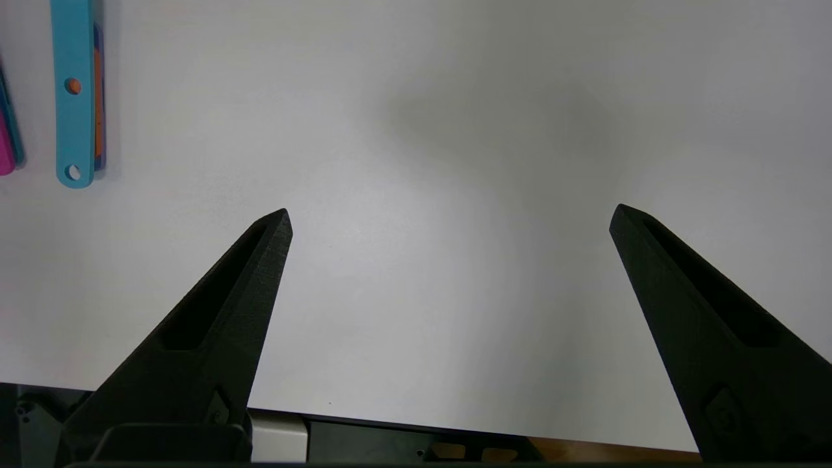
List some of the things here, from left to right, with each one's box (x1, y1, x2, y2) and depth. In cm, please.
1. pink plastic handle: [0, 112, 16, 176]; 25.0 cm
2. blue plastic handle: [51, 0, 95, 188]; 23.0 cm

